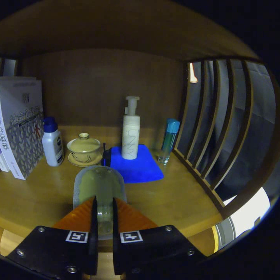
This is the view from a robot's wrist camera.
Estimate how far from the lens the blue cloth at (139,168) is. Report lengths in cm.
Approx. 29.9 cm.
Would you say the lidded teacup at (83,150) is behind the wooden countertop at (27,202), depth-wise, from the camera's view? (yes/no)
Yes.
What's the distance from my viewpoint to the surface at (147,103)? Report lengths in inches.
Approx. 14.8 in.
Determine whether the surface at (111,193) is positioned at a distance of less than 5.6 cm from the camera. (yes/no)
No.
